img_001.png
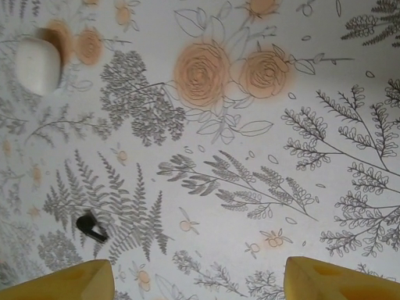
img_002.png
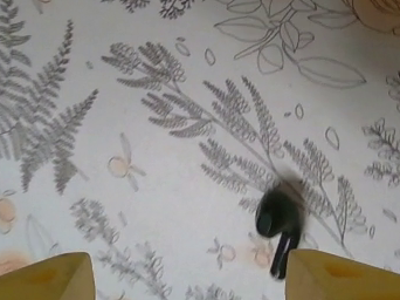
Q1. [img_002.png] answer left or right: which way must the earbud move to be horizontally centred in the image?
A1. left

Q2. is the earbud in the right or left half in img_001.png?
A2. left

